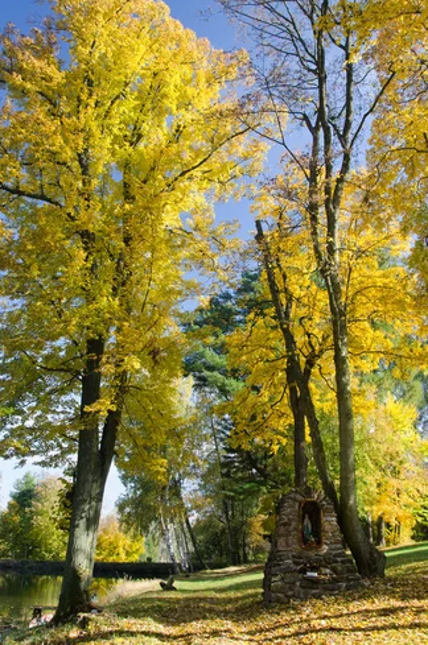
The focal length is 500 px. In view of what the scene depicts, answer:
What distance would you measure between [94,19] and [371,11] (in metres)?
6.22

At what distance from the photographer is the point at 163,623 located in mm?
7565

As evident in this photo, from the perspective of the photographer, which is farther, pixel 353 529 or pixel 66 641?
pixel 353 529

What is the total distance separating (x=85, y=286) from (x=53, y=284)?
542mm

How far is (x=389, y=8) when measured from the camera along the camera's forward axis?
443 centimetres

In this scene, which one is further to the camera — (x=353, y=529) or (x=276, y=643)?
(x=353, y=529)

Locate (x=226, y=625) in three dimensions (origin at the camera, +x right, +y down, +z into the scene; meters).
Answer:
(0.17, 4.22, 7.07)

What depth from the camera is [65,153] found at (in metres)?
7.89

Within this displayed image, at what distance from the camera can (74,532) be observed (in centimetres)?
831

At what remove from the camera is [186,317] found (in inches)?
368

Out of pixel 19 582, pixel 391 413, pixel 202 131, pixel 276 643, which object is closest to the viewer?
pixel 276 643

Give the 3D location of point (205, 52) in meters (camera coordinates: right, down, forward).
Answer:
(-0.17, -5.47, 9.87)

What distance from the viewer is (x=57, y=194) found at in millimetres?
8992

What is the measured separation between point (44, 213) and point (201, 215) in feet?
10.3

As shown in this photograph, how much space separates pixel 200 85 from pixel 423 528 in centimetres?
2299

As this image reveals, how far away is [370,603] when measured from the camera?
22.8ft

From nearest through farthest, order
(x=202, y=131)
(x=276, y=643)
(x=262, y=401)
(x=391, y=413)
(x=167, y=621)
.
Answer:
1. (x=276, y=643)
2. (x=167, y=621)
3. (x=202, y=131)
4. (x=262, y=401)
5. (x=391, y=413)

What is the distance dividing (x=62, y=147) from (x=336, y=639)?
772cm

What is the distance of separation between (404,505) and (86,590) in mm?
15121

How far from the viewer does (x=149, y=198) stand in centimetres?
826

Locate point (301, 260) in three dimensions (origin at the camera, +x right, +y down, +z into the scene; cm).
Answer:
(201, -143, 1134)

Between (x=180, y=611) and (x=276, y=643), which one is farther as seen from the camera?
(x=180, y=611)

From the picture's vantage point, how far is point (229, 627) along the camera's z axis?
6.99 meters
